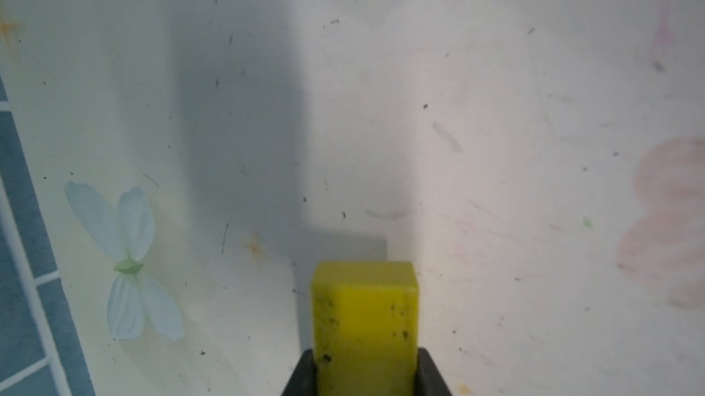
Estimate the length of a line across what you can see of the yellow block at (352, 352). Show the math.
True size: about 2.7 cm
Edges: (313, 352), (416, 352)
Size in pixels = 416 - 313 = 103 px
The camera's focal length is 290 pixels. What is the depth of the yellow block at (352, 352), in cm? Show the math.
Distance = focal length * true size / size in pixels = 290 * 2.7 / 103 = 7.6 cm
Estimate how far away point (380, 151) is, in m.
0.10
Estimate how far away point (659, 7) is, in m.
0.07
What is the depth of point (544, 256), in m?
0.09
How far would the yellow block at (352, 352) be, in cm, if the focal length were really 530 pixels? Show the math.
Distance = focal length * true size / size in pixels = 530 * 2.7 / 103 = 13.9 cm
